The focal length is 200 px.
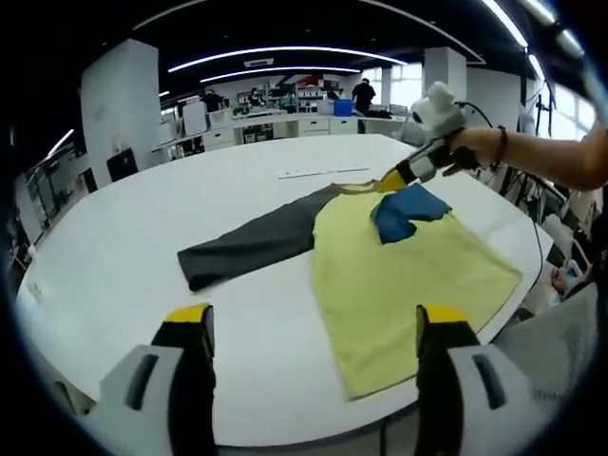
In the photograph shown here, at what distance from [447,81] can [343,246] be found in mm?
4562

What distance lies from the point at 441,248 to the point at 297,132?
7.841 ft

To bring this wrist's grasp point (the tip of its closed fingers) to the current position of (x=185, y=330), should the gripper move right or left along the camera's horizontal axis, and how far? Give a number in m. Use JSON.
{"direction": "left", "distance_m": 0.058}

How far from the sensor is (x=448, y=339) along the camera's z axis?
2.42 inches

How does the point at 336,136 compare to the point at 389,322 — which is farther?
the point at 336,136

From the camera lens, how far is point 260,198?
1.547 ft

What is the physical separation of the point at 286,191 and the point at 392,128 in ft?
10.133

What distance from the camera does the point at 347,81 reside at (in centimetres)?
581.0

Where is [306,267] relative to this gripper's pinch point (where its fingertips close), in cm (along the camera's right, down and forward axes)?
(-0.8, 1.4, 16.8)

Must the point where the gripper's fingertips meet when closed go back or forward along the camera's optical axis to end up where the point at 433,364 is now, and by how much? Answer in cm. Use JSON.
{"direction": "back", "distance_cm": 6.8}

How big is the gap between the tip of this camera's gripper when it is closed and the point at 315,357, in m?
0.109

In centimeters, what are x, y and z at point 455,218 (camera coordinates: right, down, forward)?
(33.2, -1.3, 38.2)

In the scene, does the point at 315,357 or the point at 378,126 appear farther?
the point at 378,126

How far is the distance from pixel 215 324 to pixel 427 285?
293 mm

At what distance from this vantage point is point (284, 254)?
31.0 centimetres

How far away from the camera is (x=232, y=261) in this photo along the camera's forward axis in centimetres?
29.0

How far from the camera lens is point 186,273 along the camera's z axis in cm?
26.2

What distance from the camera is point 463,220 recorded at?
0.377 m

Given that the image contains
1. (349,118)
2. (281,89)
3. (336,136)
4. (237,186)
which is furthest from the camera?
(281,89)

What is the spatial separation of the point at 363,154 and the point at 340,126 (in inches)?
73.71

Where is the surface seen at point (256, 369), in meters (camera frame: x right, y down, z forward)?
(-0.060, 0.156, 0.167)

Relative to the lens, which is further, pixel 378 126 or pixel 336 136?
pixel 378 126

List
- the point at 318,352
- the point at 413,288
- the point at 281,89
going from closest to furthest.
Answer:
1. the point at 318,352
2. the point at 413,288
3. the point at 281,89

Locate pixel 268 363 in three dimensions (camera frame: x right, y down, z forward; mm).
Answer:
(-48, 151, 174)

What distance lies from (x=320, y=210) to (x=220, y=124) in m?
2.197

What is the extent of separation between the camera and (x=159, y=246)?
1.071 feet

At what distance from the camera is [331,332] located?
0.206 metres
